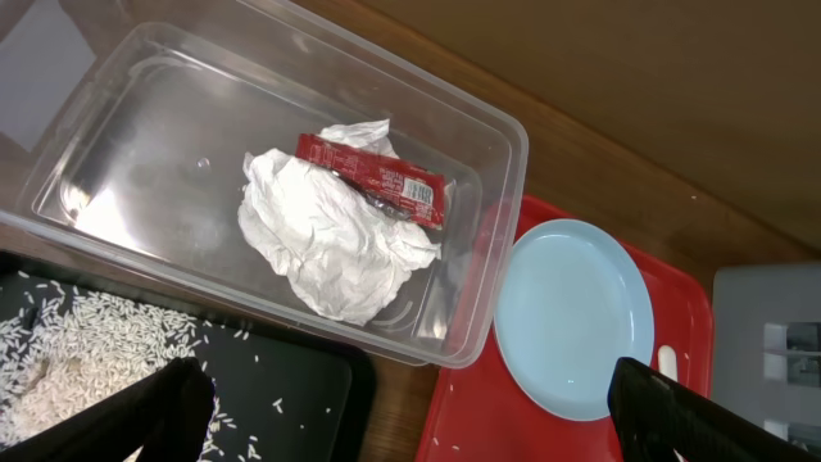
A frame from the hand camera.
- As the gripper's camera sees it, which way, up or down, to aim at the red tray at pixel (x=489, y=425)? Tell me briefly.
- Down.
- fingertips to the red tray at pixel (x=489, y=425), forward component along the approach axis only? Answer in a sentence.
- I'd say 6.9 inches.
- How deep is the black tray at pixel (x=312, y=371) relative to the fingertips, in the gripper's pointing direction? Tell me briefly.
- Around 6.5 inches forward.
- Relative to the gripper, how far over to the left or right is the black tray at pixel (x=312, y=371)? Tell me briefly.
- Looks like 3.0 inches left.
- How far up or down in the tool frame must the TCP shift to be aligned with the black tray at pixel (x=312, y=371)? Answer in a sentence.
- You'd move 6.4 inches down.
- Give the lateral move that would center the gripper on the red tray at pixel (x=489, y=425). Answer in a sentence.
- That's 2.6 inches right.
